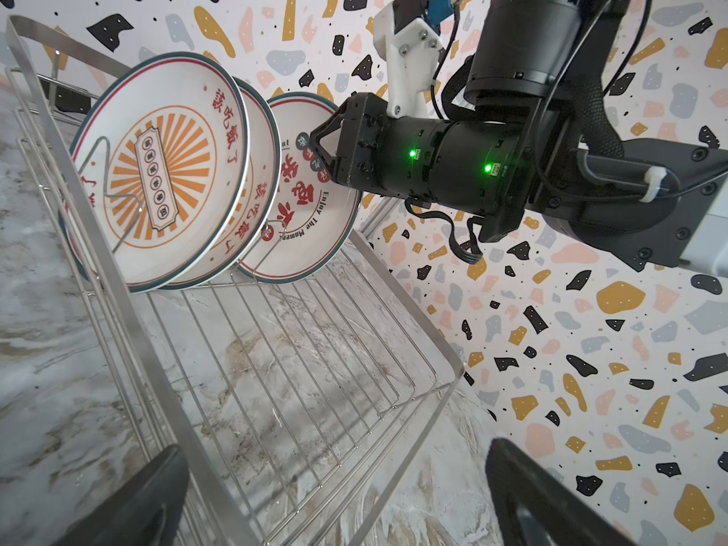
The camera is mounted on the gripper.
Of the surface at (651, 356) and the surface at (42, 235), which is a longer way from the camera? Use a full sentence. In this photo, of the surface at (651, 356) and the surface at (42, 235), the more distant one is the surface at (651, 356).
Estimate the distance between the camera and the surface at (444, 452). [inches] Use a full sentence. The surface at (444, 452) sits 16.7in from the camera.
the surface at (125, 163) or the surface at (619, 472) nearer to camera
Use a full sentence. Weighing the surface at (125, 163) against the surface at (619, 472) for camera distance, the nearer is the surface at (125, 163).
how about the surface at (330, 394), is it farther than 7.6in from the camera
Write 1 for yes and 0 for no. 1
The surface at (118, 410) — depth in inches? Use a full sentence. The distance from the camera to the surface at (118, 410) is 7.5in.
